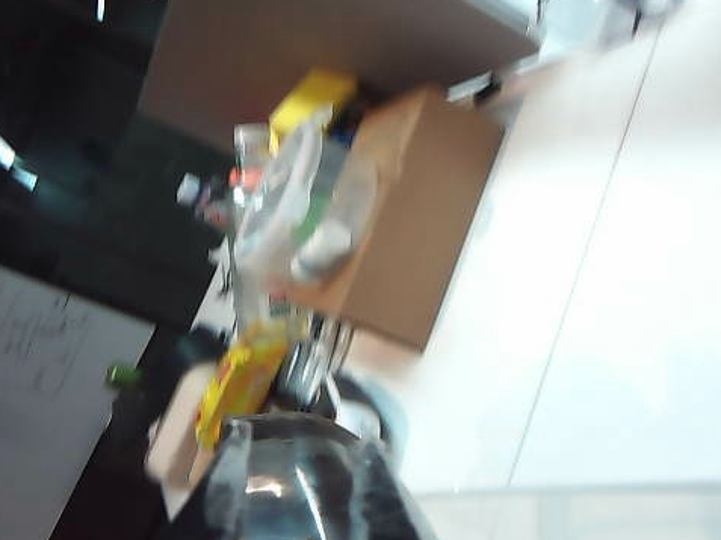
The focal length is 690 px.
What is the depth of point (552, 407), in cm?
44.5
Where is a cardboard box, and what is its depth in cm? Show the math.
Pixel: (433, 147)
Endpoints: (355, 325), (442, 96)
Size in pixels = sqrt((442 - 355)**2 + (325 - 96)**2) = 245 px
True size ~ 22.7 cm
Distance from the camera = focal length * true size / size in pixels = 690 * 22.7 / 245 = 63.9 cm
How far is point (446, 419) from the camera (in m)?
0.54
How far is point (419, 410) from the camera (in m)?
0.59
